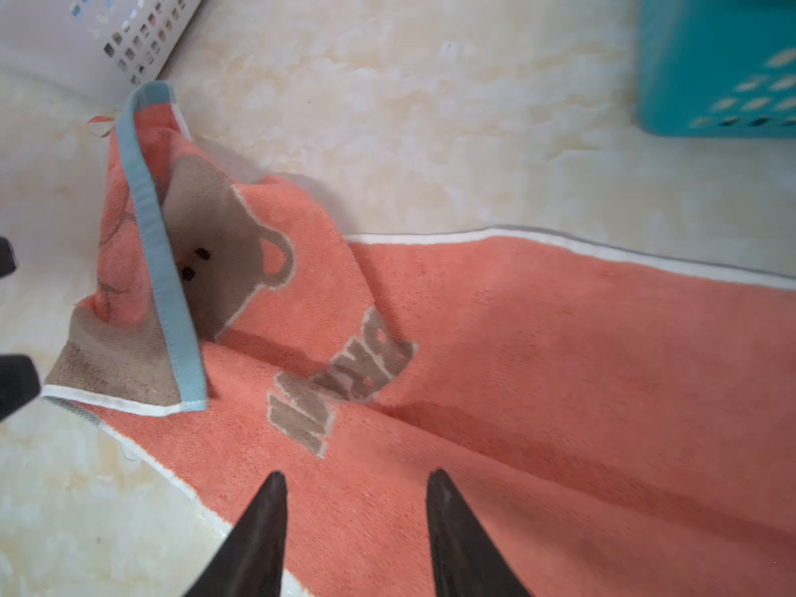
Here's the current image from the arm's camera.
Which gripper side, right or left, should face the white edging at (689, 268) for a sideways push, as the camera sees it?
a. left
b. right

b

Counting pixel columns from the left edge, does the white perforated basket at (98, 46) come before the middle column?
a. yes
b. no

a

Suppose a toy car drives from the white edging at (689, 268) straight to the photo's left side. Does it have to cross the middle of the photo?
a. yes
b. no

a

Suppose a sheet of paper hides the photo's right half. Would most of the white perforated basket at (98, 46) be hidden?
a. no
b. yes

a

